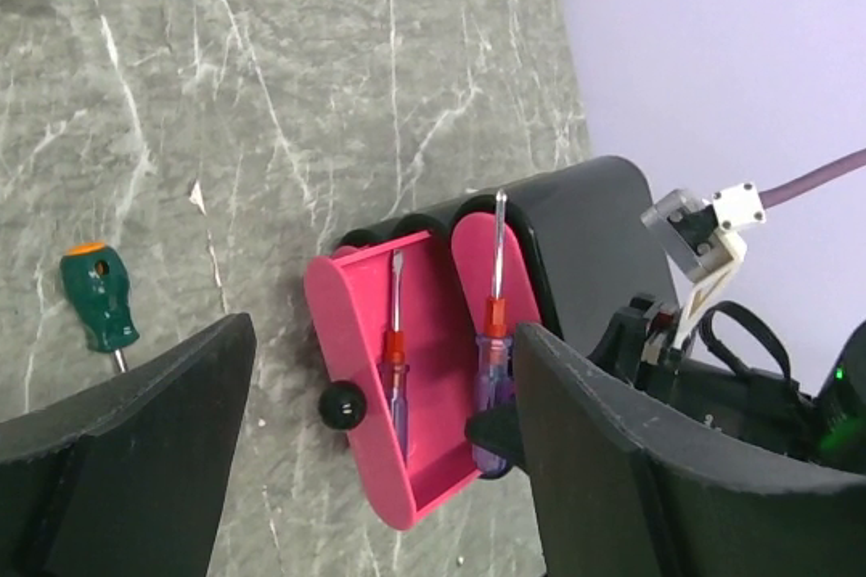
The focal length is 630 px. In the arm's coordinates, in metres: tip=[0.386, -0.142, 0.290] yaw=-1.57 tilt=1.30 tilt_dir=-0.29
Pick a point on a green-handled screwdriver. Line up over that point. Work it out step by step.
Green-handled screwdriver: pixel (97, 283)
Going straight down, the gripper lands at: (31, 391)
Gap right in the picture ≈ 0.014 m
Gap up in the picture ≈ 0.057 m
Picture right, in the arm's axes = (cos(yaw), sin(yaw)) = (cos(-1.57), sin(-1.57)) = (0.001, -1.000)
Picture up, in the arm's axes = (-sin(yaw), cos(yaw)) = (1.000, 0.001)
Move = gap right × picture right + gap up × picture up = 0.014 × (0.001, -1.000) + 0.057 × (1.000, 0.001) = (0.057, -0.014) m
Target = tip + move = (0.386, -0.142) + (0.057, -0.014) = (0.443, -0.156) m
Length of the move = √(0.057² + (-0.014)²) = 0.059 m
Lined up before moving (within 0.02 m)? 0.059 ≥ 0.02, so no
